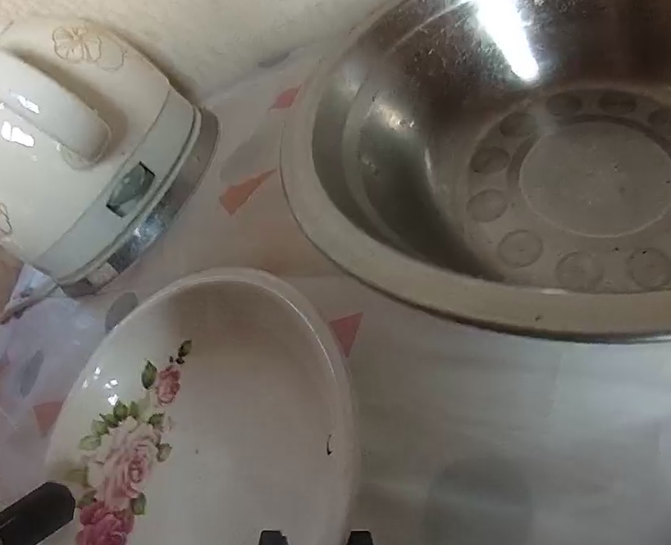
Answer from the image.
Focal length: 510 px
<question>Tell me how far into the scene the surface at 23,84 sits, measured from the camera. I need it in mm. Answer in a sentence.</question>
<answer>The surface at 23,84 has a depth from the camera of 169 mm.</answer>
<question>In this image, is the surface at 323,122 over 80 mm away from the camera?</question>
<answer>Yes</answer>
<question>Give me the direct distance from the surface at 23,84 to the surface at 302,1. I need it in mm. Answer in a sentence.</question>
<answer>From the surface at 23,84 to the surface at 302,1 it is 172 mm.</answer>
<question>Next: the surface at 572,75 or the surface at 302,1, which is closer to the camera? Answer in a sentence.</question>
<answer>Weighing the surface at 572,75 against the surface at 302,1 for camera distance, the nearer is the surface at 572,75.</answer>
<question>what is distance of the surface at 134,244 to the camera
I need it in mm. Answer in a sentence.</question>
<answer>The camera is separated from the surface at 134,244 by 273 mm.</answer>
